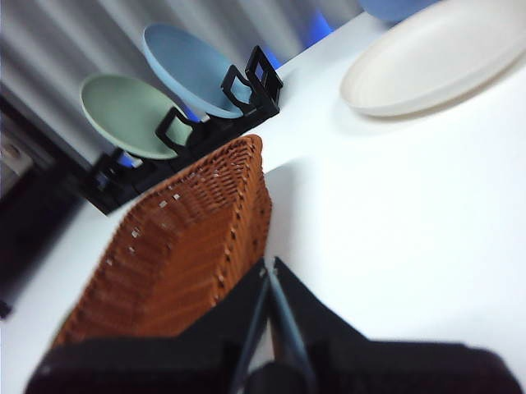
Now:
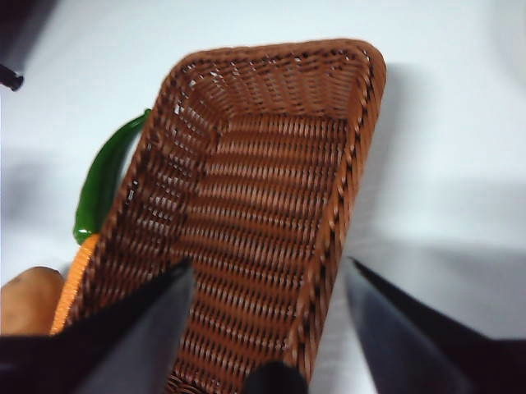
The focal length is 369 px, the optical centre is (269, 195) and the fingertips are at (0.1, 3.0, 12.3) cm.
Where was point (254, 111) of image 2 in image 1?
[195, 222]
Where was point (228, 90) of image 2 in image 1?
[173, 212]
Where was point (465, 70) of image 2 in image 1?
[324, 146]
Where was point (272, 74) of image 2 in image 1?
[199, 183]
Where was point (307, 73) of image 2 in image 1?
[220, 170]
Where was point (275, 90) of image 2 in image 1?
[204, 196]
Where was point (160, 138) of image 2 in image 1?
[120, 254]
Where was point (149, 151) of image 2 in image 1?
[110, 265]
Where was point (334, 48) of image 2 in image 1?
[231, 144]
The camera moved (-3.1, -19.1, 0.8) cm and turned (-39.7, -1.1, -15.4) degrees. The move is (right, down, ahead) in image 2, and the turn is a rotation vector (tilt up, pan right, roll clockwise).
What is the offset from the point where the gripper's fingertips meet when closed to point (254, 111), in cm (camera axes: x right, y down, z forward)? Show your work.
Same point in image 1: (195, 222)
Lens distortion: small
Without the rotation = (195, 222) rotated by (39.7, 1.1, 15.4) degrees = (221, -92)
Parallax in y = -92 - 111 = -203 px
Pixels from centre = -92 - 195 = -287 px
Depth = (focal length * move down - pixels from centre * move ahead) / parallax = (369 * (-19.1) - (-287) * 0.8) / (-203) = (-7047.9 - (-229.6)) / (-203) = -6818.3 / (-203) = 33.6 cm
Right of the camera = (x - centre x) * depth / focal length = (254 - 269) * 33.6 / 369 = -1.4 cm
Down from the camera = (y - centre y) * depth / focal length = (111 - 195) * 33.6 / 369 = -7.6 cm
From the fingertips = (right, down, depth) - fingertips = (-1.4, -7.6, 33.6) - (0.1, 3.0, 12.3) = (-1.5, -10.6, 21.3) cm
Is that point where the fingertips would close? no
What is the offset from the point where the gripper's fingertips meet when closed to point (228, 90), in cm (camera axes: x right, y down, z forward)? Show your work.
Same point in image 1: (173, 212)
Lens distortion: small
Without the rotation = (173, 212) rotated by (39.7, 1.1, 15.4) degrees = (195, -117)
Parallax in y = -117 - 90 = -207 px
Pixels from centre = -117 - 195 = -312 px
Depth = (focal length * move down - pixels from centre * move ahead) / parallax = (369 * (-19.1) - (-312) * 0.8) / (-207) = (-7047.9 - (-249.6)) / (-207) = -6798.3 / (-207) = 32.8 cm
Right of the camera = (x - centre x) * depth / focal length = (228 - 269) * 32.8 / 369 = -3.6 cm
Down from the camera = (y - centre y) * depth / focal length = (90 - 195) * 32.8 / 369 = -9.3 cm
From the fingertips = (right, down, depth) - fingertips = (-3.6, -9.3, 32.8) - (0.1, 3.0, 12.3) = (-3.7, -12.3, 20.5) cm
Is that point where the fingertips would close? no
